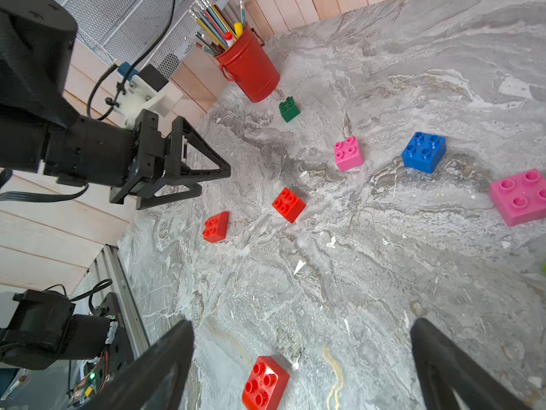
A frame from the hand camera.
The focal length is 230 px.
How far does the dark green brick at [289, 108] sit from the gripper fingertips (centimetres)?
39.2 centimetres.
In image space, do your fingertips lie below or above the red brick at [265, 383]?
Above.
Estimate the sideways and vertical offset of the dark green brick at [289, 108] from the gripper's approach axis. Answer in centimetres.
Left: 3.2 centimetres, up: 4.3 centimetres.
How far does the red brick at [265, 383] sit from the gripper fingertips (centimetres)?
17.4 centimetres.
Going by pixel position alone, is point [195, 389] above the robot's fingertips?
No.
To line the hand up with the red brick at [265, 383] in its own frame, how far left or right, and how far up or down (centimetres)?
Left: 3.9 centimetres, down: 15.8 centimetres.
